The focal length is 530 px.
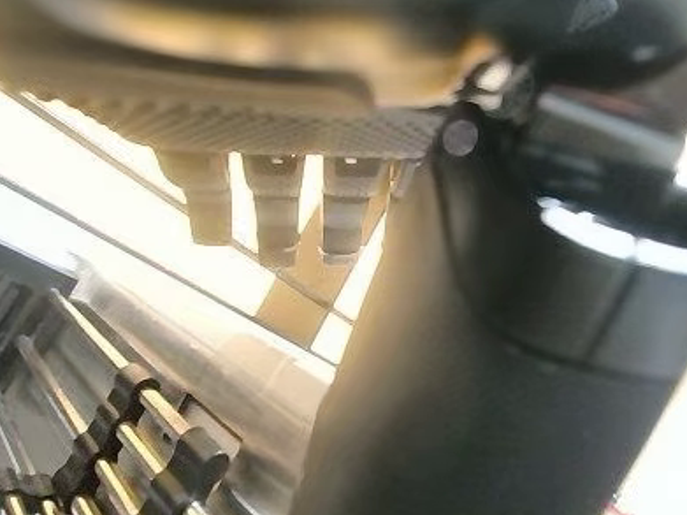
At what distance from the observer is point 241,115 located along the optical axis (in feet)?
0.246

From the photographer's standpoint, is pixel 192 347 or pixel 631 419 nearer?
pixel 631 419

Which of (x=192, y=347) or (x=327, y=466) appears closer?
(x=327, y=466)

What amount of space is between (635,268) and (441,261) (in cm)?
2.0

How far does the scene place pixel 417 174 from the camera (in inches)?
2.72

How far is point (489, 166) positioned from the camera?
63 mm

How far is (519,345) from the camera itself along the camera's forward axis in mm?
61

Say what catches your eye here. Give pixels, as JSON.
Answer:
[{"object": "drying rack", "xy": [6, 468]}]

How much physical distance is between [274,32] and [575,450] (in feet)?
0.190

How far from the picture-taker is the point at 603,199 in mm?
58

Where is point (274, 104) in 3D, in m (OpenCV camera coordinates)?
(-0.009, -0.020, 0.071)

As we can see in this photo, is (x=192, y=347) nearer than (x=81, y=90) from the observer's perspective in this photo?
No

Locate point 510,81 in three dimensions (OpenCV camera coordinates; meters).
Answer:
(0.019, -0.020, 0.063)

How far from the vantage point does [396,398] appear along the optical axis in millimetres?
68

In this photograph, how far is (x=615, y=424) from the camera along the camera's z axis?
0.062 m

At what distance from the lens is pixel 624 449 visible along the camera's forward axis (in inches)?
2.51

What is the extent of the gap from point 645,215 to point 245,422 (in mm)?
181
